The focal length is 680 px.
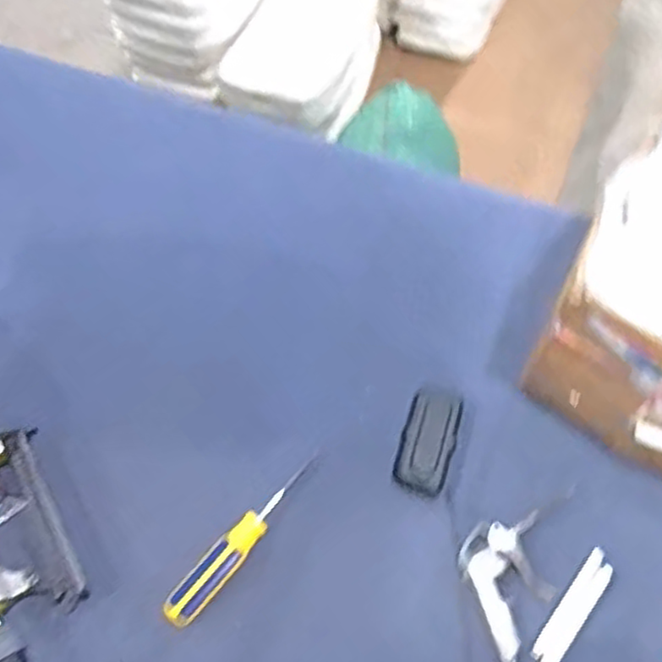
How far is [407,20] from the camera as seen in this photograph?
1706 millimetres

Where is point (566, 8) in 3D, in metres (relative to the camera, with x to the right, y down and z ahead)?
(0.658, -0.898, 1.922)

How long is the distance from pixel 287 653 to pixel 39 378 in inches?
14.98

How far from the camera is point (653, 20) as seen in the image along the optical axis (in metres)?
2.19

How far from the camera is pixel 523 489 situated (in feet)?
2.19

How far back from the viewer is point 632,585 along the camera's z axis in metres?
0.63

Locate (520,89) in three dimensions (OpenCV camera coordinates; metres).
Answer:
(0.559, -0.714, 2.030)

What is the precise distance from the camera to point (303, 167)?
2.745ft

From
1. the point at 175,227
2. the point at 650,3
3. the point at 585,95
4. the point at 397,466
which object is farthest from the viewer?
the point at 650,3

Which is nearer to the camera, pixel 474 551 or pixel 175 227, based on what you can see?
pixel 474 551

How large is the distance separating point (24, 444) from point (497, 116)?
178.1 cm

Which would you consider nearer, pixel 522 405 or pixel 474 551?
pixel 474 551

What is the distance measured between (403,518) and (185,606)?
218 millimetres

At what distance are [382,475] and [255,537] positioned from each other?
0.14 metres

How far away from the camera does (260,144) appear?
0.86 meters

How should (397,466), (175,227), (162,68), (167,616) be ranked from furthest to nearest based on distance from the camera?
1. (162,68)
2. (175,227)
3. (397,466)
4. (167,616)

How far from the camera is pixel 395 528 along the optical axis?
2.146 feet

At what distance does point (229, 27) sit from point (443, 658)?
1.24 metres

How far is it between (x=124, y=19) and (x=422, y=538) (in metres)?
1.17

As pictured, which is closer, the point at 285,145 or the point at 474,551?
the point at 474,551

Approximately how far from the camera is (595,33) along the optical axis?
75.72 inches

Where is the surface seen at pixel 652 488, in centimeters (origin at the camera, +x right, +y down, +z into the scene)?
(30.8, 15.1, 65.6)

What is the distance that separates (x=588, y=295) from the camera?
0.54 m
